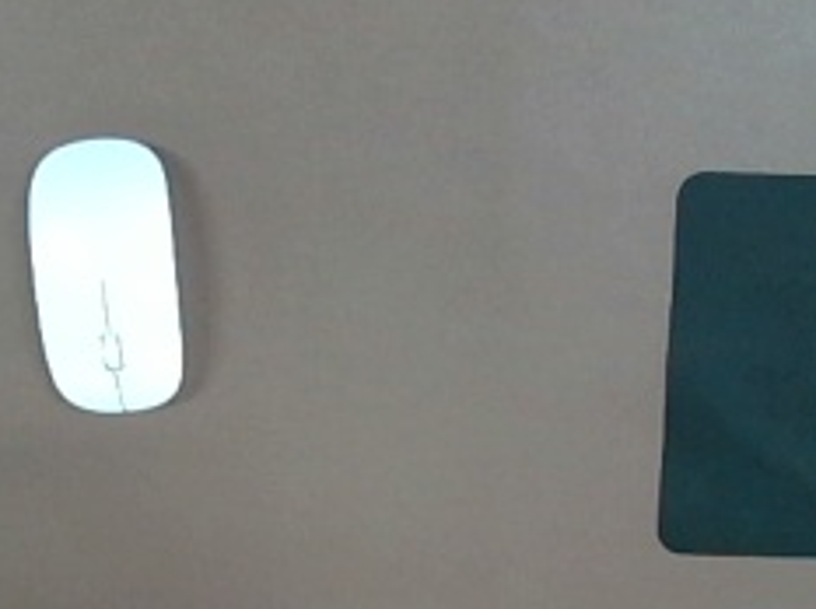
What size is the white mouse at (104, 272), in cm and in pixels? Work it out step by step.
True size ≈ 11.2 cm
Endpoints: (92, 142), (118, 410)
Size in pixels = √((118 - 92)² + (410 - 142)²) = 269 px
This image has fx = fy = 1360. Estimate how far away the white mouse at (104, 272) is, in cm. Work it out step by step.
Distance = focal length × true size / size in pixels = 1360 × 11.2 / 269 = 56.6 cm
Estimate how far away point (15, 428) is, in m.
0.580
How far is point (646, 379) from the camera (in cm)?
57.2
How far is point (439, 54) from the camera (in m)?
0.548
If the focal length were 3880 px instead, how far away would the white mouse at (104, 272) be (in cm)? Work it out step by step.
Distance = focal length × true size / size in pixels = 3880 × 11.2 / 269 = 161.5 cm
